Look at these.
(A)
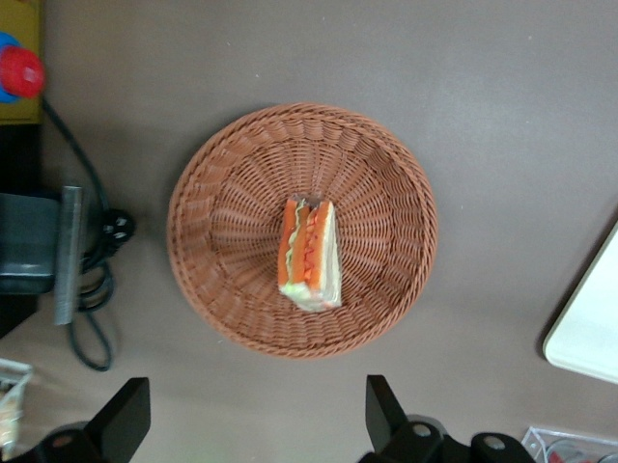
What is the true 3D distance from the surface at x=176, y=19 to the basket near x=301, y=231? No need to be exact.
25 cm
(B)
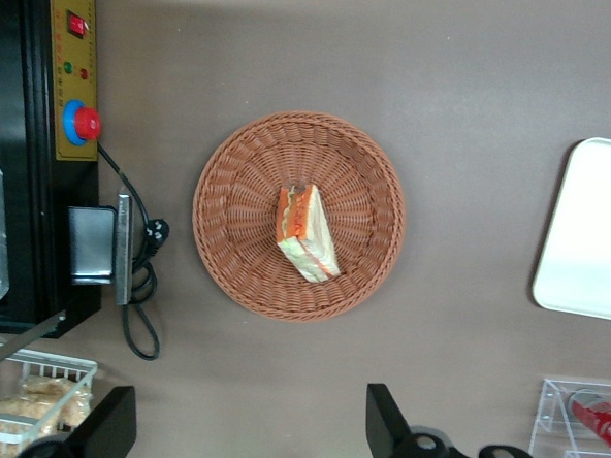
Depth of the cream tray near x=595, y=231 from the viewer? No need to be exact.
60 cm
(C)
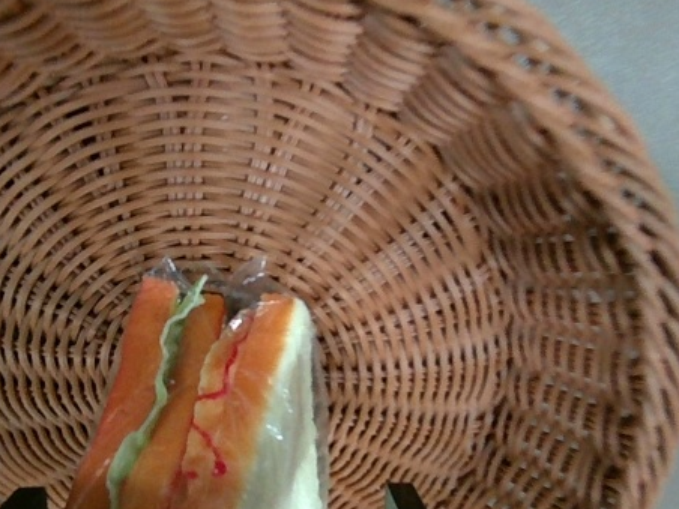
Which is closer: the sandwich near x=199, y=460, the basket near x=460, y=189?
the sandwich
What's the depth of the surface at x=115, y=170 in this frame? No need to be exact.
18 cm
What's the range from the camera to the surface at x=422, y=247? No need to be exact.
19 cm
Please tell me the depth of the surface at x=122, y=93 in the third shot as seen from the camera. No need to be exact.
17 cm
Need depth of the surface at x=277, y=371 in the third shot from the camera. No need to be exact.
15 cm
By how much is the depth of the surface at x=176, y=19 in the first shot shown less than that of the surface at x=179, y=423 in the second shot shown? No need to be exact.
27 cm
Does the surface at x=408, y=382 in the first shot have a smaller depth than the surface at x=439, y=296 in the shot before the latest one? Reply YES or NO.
YES
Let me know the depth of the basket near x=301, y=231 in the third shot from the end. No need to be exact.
38 cm
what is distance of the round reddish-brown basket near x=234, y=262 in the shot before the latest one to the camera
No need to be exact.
59 cm
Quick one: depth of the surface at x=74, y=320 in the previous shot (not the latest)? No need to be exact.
55 cm
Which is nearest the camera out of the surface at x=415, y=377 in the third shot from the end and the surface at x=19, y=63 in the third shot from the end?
the surface at x=19, y=63 in the third shot from the end
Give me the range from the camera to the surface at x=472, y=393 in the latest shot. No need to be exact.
21 cm
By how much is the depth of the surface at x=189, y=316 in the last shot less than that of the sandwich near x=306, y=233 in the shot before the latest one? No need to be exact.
31 cm
